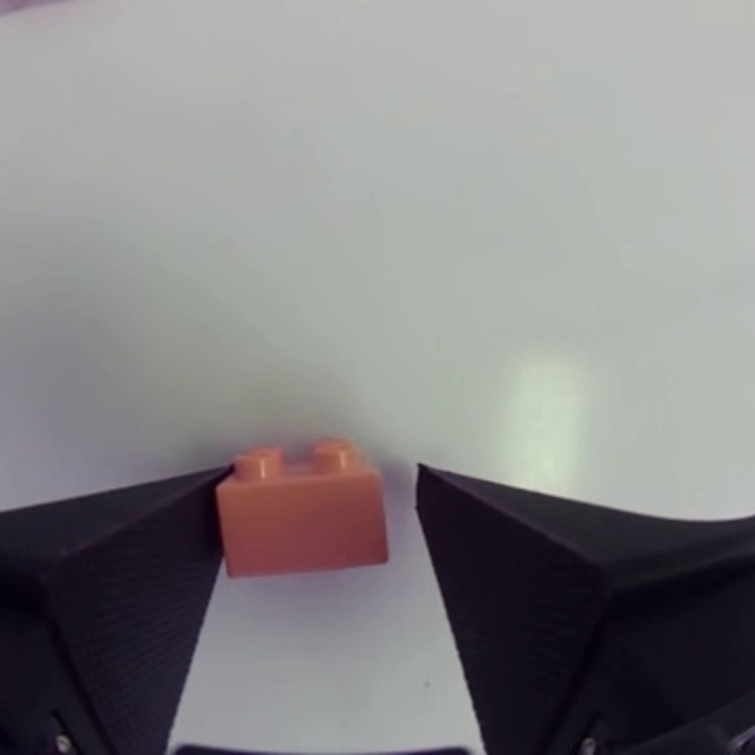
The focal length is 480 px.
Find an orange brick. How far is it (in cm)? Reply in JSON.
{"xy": [305, 514], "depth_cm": 9.8}
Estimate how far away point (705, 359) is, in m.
0.126
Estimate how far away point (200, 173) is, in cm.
12.4
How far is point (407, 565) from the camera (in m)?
0.116
